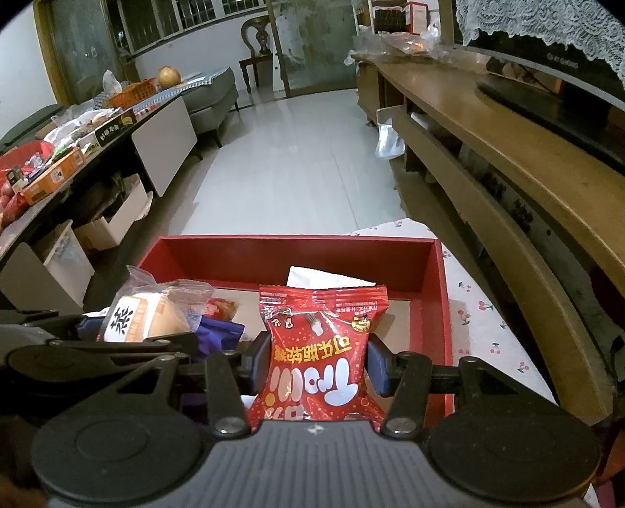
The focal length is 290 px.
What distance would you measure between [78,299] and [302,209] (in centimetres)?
69.9

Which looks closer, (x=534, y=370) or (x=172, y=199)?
(x=534, y=370)

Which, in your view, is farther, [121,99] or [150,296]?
[121,99]

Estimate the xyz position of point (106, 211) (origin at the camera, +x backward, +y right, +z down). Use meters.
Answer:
(-0.701, -0.627, -0.183)

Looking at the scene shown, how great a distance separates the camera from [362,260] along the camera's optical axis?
247mm

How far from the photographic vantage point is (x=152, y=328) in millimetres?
153

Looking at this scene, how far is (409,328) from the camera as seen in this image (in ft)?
0.798

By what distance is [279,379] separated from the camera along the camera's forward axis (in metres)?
0.126

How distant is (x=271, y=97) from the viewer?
2193 mm

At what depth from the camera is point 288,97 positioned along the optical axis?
2.080 m

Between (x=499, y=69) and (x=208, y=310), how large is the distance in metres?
0.927

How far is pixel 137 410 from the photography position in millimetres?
53

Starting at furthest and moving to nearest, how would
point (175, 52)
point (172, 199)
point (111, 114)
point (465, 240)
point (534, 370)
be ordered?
point (175, 52)
point (172, 199)
point (111, 114)
point (465, 240)
point (534, 370)

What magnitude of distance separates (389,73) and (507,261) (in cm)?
55.7

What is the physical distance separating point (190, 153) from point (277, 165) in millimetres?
561

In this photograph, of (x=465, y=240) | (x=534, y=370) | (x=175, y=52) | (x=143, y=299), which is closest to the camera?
(x=143, y=299)

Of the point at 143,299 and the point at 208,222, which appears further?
the point at 208,222

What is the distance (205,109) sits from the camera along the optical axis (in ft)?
4.117

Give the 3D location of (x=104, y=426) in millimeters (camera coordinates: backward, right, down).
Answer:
(-45, -46, 34)

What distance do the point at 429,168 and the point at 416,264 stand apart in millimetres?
305

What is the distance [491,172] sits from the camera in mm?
322

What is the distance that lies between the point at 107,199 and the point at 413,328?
0.930 meters

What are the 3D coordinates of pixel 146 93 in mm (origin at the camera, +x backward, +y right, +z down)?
(-1228, -967, -1027)
